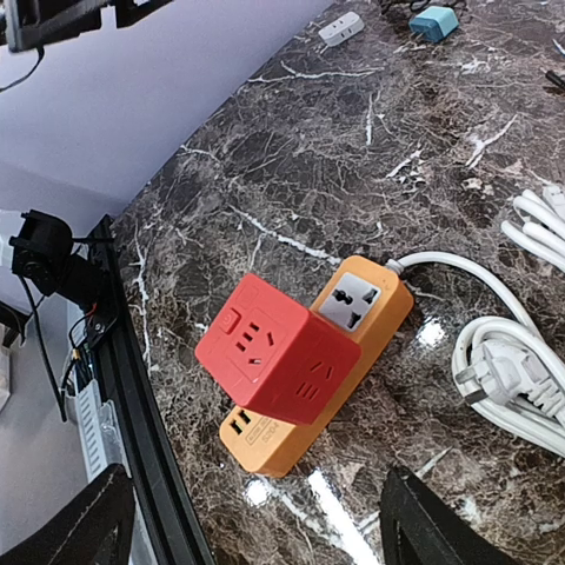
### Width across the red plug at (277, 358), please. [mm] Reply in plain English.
Width-wise, the red plug at (277, 358) comes in at 57 millimetres.

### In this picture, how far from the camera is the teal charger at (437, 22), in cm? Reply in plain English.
From the lens, the teal charger at (437, 22) is about 35.5 centimetres away.

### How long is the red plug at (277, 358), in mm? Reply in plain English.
Measured end to end, the red plug at (277, 358) is approximately 80 millimetres.

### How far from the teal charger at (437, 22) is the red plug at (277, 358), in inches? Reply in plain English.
The estimated distance from the teal charger at (437, 22) to the red plug at (277, 358) is 16.2 inches.

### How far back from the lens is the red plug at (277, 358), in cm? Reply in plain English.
The z-distance from the camera to the red plug at (277, 358) is 19.1 centimetres.

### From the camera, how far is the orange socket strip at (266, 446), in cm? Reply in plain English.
In this image, the depth of the orange socket strip at (266, 446) is roughly 24.0 centimetres.

